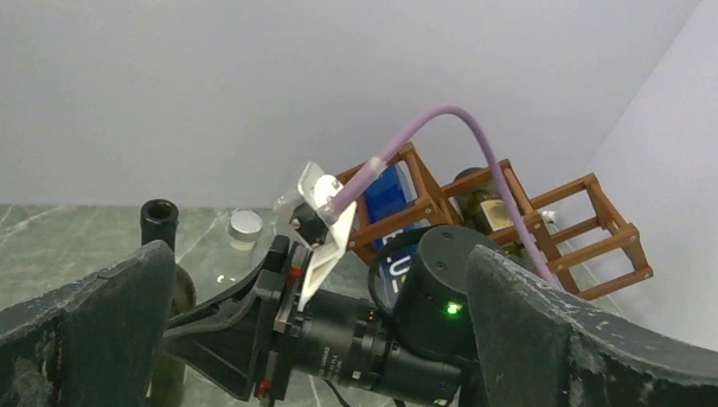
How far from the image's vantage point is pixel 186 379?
0.614m

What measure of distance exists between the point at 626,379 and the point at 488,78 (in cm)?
83.4

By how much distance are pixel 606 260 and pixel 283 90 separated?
2.292 ft

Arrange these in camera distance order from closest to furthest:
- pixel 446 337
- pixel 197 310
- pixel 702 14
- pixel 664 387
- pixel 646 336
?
pixel 664 387 < pixel 646 336 < pixel 446 337 < pixel 197 310 < pixel 702 14

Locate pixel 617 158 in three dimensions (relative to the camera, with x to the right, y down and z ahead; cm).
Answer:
(50.7, -8.9, 101.6)

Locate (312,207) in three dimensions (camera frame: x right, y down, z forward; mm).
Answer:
(-26, 2, 285)

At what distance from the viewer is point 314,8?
68.4 cm

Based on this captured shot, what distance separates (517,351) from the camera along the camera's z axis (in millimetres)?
110

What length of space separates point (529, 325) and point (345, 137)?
0.757m

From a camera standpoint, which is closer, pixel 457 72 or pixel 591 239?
pixel 457 72

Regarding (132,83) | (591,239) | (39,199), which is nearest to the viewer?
(132,83)

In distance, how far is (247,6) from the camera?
25.77 inches

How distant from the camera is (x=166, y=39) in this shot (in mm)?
652

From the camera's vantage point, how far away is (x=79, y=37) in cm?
61.9

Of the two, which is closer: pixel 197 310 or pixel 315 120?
pixel 197 310

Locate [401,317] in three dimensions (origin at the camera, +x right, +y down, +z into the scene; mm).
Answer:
(25, 69, 315)

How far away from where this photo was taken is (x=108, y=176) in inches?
29.88

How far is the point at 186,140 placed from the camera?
76.0 cm

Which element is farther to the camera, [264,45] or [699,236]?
[699,236]

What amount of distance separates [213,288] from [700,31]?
0.893 metres

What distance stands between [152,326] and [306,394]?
557 millimetres

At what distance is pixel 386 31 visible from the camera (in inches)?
29.08

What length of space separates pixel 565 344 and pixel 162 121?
72.9cm
